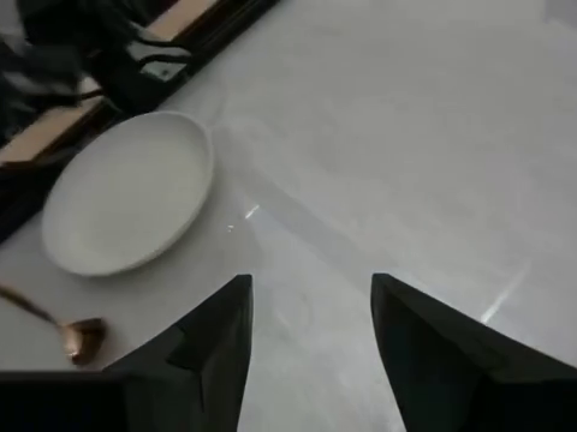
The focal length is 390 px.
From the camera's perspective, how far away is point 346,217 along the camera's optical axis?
322 millimetres

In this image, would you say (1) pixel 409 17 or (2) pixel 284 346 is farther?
(1) pixel 409 17

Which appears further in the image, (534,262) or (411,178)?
(411,178)

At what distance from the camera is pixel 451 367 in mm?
66

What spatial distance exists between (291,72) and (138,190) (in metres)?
0.21

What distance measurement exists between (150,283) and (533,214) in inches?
12.21

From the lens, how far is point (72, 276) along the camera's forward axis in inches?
14.76

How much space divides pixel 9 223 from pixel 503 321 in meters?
0.50

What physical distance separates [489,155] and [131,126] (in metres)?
0.36

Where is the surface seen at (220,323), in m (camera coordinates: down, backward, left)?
(0.020, -0.072, 0.013)

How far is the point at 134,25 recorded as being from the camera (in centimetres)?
44.5

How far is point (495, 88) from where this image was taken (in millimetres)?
345

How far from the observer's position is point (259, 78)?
1.480ft

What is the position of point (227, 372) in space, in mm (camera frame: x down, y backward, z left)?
(30, -73, 12)

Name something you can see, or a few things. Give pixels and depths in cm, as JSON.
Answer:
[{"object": "spoon", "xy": [79, 336], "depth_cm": 31.6}]

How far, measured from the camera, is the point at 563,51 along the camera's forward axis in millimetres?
344

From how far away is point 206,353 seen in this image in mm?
61

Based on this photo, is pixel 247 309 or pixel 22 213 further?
pixel 22 213
